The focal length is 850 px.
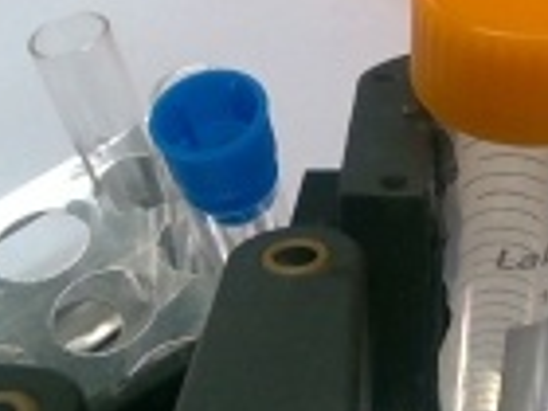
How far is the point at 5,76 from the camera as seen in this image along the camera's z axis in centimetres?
34.1

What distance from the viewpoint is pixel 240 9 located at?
356 mm

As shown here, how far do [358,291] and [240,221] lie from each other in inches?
2.28

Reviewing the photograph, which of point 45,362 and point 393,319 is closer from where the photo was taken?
point 393,319

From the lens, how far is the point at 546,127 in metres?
0.078

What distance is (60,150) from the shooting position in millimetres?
308

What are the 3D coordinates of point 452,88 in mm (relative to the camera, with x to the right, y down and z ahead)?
(17, -11, 80)

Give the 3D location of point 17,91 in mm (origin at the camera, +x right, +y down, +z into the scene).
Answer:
(-94, -43, 334)

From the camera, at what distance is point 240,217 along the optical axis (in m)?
0.127

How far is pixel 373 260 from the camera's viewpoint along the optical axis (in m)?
0.080

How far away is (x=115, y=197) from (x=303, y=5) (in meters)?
0.194

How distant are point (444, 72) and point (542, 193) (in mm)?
16

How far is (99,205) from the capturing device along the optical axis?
0.184 metres

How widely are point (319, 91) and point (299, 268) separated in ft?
0.809

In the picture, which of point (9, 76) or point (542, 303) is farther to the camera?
point (9, 76)

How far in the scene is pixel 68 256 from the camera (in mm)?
176

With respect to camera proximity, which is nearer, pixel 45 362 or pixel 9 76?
pixel 45 362
